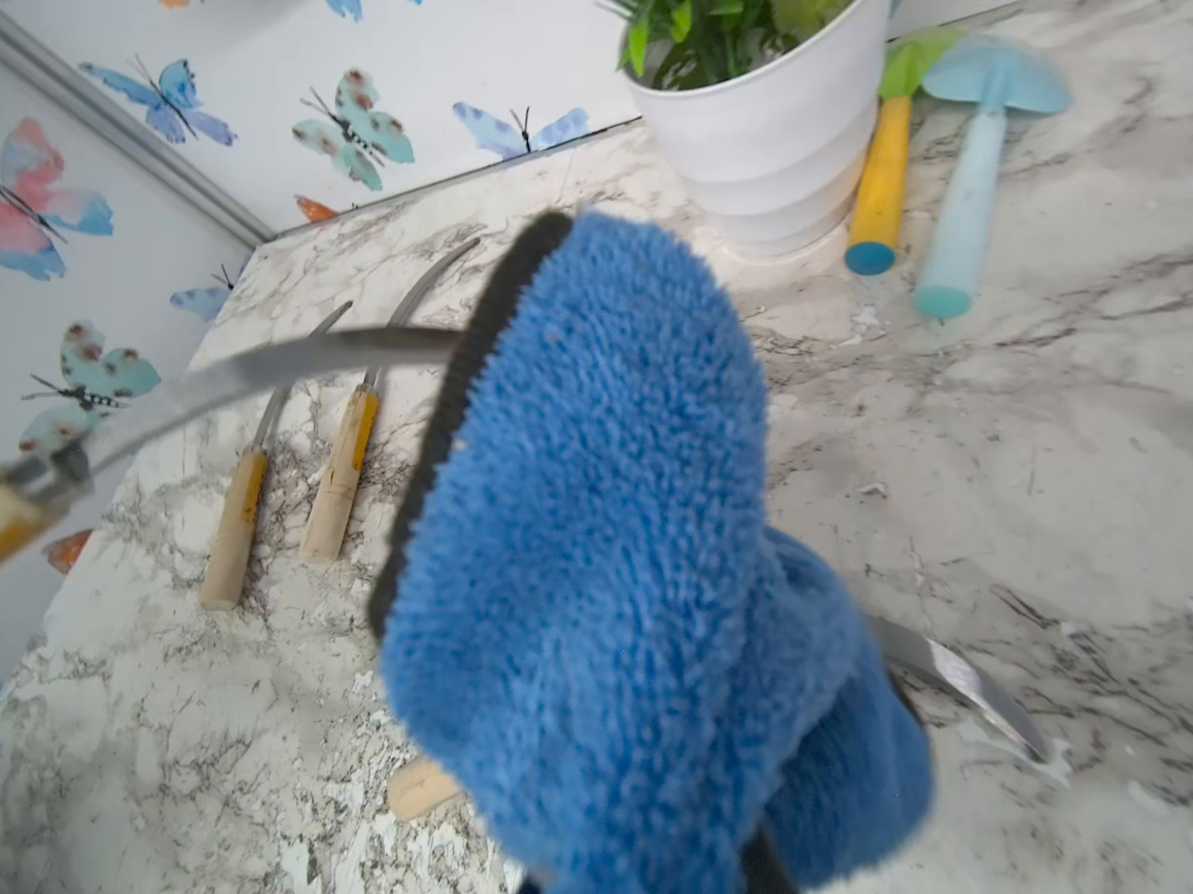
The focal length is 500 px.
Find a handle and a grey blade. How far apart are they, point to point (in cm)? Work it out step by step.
Handle: pixel (945, 290), depth: about 23.5 cm
Grey blade: pixel (911, 650), depth: about 20.0 cm
Offset in the image plane: about 14.8 cm
Depth offset = 23.5 - 20.0 = 3.5 cm
Distance = sqrt(offset in the image plane^2 + depth offset^2) = sqrt(14.8^2 + 3.5^2) = 15.2 cm
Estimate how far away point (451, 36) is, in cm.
44.1
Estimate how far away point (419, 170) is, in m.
0.57
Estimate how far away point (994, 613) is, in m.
0.20
